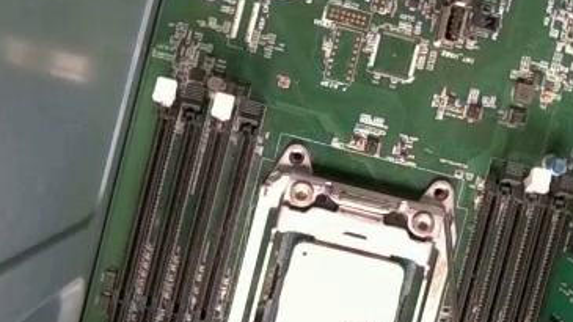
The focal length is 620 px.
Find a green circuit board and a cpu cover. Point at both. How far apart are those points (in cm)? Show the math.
Green circuit board: pixel (465, 91), depth ≈ 23.5 cm
Cpu cover: pixel (349, 206), depth ≈ 22.8 cm
Offset in the image plane ≈ 6.1 cm
Depth offset = 23.5 - 22.8 = 0.7 cm
Distance = sqrt(offset in the image plane^2 + depth offset^2) = sqrt(6.1^2 + 0.7^2) = 6.1 cm
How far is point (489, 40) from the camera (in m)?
0.235
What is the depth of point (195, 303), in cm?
23.0
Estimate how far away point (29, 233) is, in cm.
16.8
